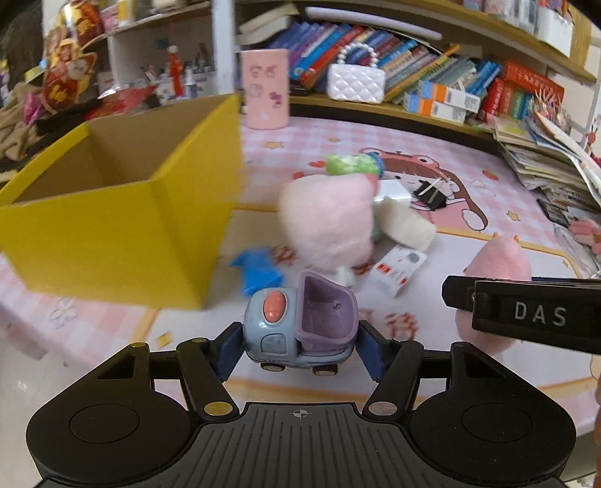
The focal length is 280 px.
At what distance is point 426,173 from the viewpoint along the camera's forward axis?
0.398 metres

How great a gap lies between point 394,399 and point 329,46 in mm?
691

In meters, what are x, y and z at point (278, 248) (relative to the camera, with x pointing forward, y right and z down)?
(0.266, -0.023, -0.010)

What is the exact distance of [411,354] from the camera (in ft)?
0.285

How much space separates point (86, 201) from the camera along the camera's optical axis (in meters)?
0.132

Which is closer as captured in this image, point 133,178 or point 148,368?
point 148,368

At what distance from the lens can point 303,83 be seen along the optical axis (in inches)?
22.57

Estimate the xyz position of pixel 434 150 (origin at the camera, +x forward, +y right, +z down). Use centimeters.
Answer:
(47.5, 25.7, -21.1)

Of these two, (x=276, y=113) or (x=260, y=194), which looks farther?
(x=276, y=113)

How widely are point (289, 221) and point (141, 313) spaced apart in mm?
148

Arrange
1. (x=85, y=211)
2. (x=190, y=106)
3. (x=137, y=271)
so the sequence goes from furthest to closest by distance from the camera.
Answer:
(x=190, y=106)
(x=137, y=271)
(x=85, y=211)

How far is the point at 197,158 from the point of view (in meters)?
0.183

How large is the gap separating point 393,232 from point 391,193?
74 millimetres

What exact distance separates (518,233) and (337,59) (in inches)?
20.30

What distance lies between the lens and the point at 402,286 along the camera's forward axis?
9.31 inches

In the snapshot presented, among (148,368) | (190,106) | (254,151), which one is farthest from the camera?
(254,151)

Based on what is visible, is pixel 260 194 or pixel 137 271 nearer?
pixel 137 271

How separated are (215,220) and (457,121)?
1.947 feet

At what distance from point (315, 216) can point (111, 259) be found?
0.508 feet

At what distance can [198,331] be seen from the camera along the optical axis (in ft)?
0.655

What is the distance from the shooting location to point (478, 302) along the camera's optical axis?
10.2 cm

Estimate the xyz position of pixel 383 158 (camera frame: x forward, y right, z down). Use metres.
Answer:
(0.423, 0.132, -0.163)

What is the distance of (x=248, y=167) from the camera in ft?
1.261
